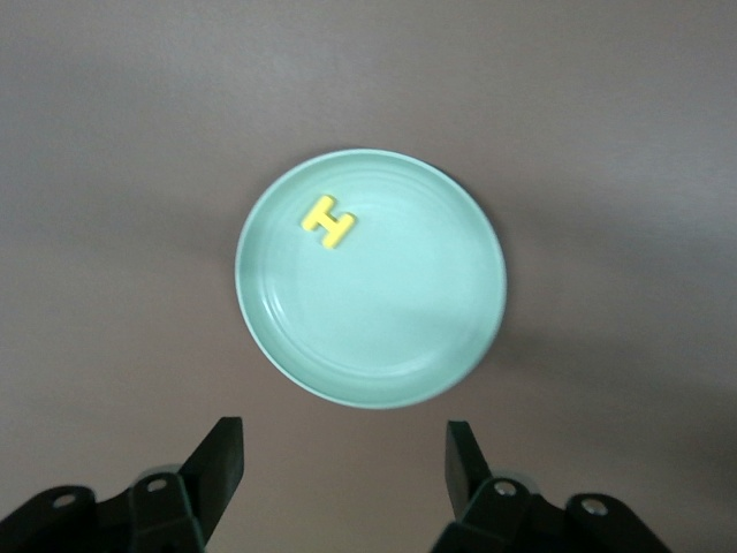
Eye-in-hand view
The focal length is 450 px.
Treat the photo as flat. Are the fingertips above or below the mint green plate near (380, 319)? Below.
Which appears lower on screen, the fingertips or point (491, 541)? Point (491, 541).
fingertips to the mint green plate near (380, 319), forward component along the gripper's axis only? 19.5 centimetres.
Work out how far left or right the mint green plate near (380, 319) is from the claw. Right: 1.7 centimetres.
